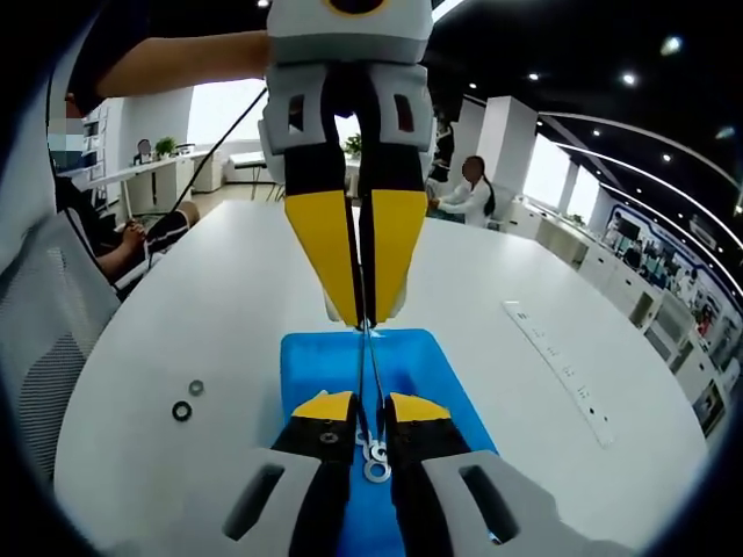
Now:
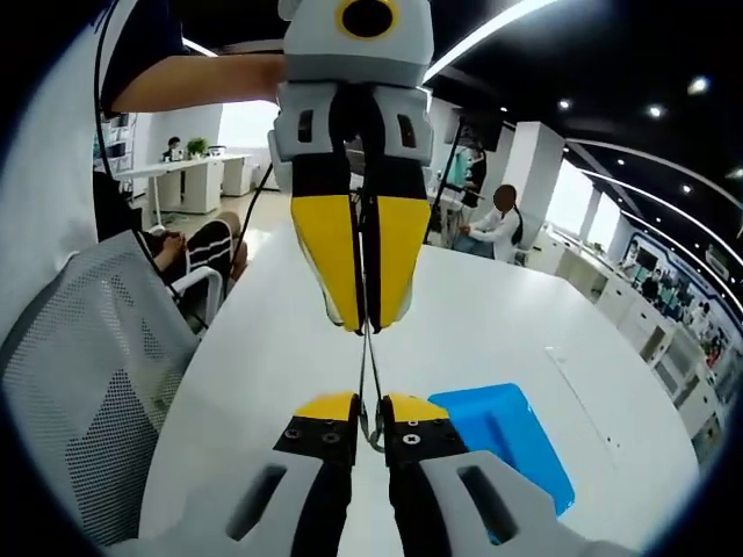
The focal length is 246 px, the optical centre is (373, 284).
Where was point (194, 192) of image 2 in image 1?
[165, 192]
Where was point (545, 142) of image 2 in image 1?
[516, 116]
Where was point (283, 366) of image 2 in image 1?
[179, 317]
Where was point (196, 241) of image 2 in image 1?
[154, 232]
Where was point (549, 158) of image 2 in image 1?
[522, 131]
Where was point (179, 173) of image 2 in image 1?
[149, 174]
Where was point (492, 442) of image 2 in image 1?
hidden
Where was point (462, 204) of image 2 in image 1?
[431, 179]
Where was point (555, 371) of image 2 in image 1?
[512, 327]
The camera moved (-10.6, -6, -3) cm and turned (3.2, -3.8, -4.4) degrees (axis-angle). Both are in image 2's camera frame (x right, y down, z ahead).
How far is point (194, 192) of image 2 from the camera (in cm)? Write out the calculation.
In image 1: (165, 192)
Lens distortion: too large to triangulate
Estimated depth ~ 250.1 cm
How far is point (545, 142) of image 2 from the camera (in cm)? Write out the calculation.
In image 1: (516, 116)
Lens distortion: too large to triangulate
Estimated depth ~ 286.0 cm
